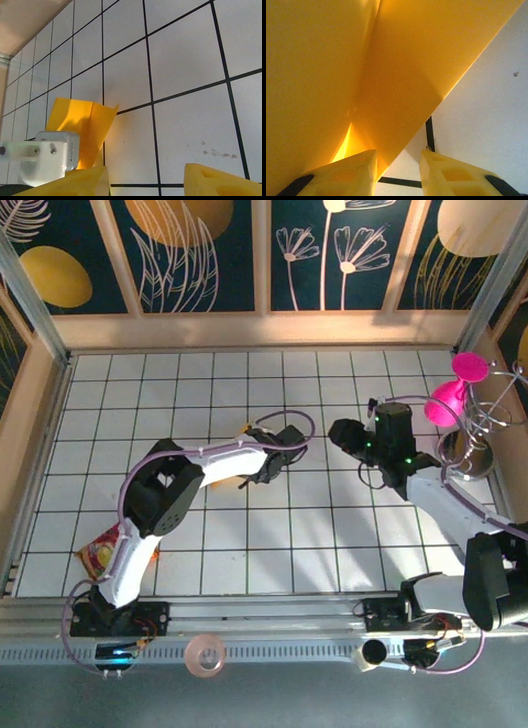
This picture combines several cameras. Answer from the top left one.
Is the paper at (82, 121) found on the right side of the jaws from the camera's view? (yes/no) No.
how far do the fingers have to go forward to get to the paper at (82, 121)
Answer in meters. 0.206 m or so.
